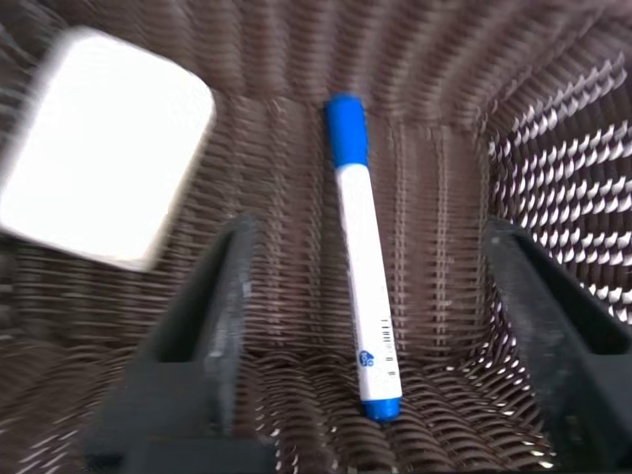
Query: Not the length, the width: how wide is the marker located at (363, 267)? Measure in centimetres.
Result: It's about 1.6cm across.
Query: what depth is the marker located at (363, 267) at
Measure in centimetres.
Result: Estimated at 19.4cm.
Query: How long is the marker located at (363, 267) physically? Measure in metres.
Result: My estimate is 0.159m.
